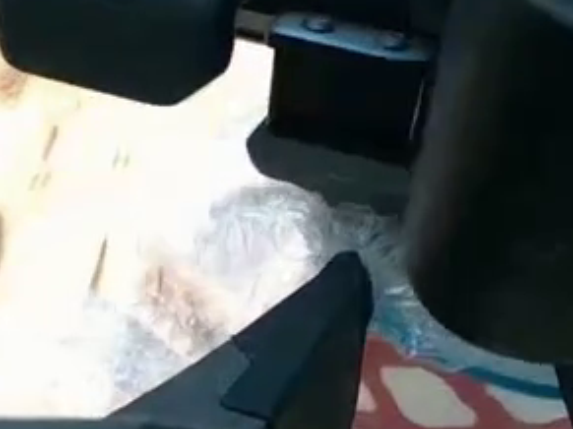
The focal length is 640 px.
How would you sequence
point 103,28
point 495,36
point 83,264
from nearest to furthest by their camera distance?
point 495,36, point 103,28, point 83,264

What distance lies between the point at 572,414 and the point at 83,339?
160 mm

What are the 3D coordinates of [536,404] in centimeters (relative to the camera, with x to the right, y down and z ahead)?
(3.8, 2.9, 9.2)

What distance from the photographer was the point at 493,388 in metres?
0.094

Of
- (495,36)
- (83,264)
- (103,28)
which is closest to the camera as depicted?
(495,36)

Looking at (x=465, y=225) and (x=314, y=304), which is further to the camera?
(x=314, y=304)

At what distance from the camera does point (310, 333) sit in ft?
0.257

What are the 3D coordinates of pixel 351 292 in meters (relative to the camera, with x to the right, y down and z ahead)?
(0.010, 0.011, 0.093)

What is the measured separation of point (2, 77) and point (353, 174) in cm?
25.1

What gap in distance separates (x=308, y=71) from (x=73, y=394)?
0.484ft

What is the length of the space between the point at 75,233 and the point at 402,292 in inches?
6.57

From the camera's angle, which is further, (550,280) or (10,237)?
(10,237)

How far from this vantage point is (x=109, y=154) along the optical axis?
267 mm

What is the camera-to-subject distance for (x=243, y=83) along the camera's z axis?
0.981 ft

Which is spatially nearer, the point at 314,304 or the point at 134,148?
the point at 314,304

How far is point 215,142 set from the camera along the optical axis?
0.273m

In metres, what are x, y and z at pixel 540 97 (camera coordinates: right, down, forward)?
(0.017, -0.008, 0.041)

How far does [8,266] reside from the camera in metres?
0.231

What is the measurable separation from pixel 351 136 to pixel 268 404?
42 mm

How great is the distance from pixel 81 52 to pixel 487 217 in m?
0.060

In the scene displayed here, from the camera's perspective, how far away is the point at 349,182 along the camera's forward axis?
99 millimetres

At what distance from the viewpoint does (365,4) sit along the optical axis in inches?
3.23

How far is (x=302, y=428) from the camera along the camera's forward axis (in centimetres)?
6.5
